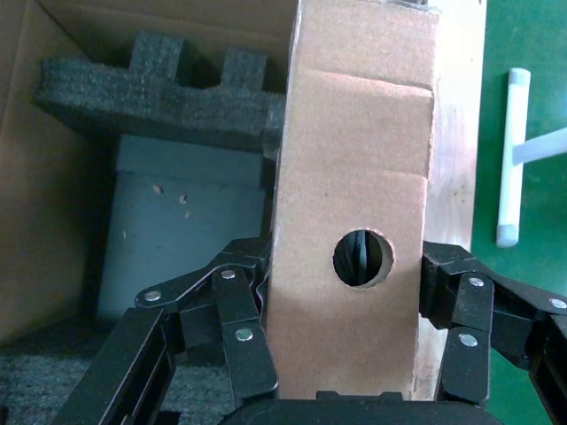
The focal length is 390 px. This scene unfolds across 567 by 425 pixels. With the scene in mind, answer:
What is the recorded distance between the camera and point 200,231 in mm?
456

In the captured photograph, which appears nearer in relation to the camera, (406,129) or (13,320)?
(406,129)

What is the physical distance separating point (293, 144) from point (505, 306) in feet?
0.269

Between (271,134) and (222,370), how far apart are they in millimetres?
224

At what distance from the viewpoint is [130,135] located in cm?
42.3

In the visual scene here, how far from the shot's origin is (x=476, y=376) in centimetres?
7.6

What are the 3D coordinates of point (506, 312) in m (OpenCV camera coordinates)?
(0.063, 0.028, 0.103)

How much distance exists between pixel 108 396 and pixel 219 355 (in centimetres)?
30.3

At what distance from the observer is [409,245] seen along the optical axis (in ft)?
0.425

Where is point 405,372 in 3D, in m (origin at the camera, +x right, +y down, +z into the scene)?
(0.042, 0.055, 0.128)

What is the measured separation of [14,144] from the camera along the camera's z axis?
13.72 inches

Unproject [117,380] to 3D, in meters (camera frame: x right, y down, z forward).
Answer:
(-0.034, 0.034, 0.081)

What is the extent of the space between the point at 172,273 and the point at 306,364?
0.351 m

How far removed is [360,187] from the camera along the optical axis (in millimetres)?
130

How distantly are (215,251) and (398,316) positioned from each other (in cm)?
34.9

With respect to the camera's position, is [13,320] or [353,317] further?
[13,320]

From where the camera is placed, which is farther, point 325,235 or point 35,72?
point 35,72

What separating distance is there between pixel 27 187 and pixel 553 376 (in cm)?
41.4

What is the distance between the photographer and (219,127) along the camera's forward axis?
0.376 metres

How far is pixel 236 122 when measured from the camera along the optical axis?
0.376 meters

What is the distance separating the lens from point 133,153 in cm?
42.6
